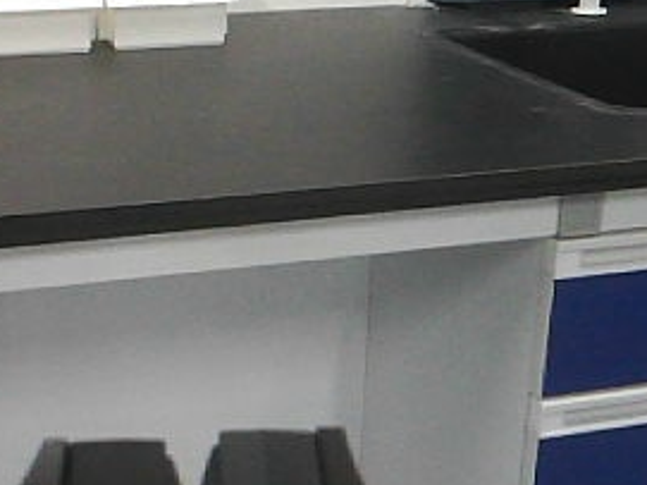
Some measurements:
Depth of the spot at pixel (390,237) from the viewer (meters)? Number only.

0.910

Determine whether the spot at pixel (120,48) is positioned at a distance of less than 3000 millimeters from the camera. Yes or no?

Yes.

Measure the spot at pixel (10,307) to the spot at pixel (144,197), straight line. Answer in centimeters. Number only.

42.9

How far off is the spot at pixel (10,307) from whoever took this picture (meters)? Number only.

1.200

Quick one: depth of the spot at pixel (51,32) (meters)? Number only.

1.281

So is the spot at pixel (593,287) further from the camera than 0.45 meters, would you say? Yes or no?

Yes.

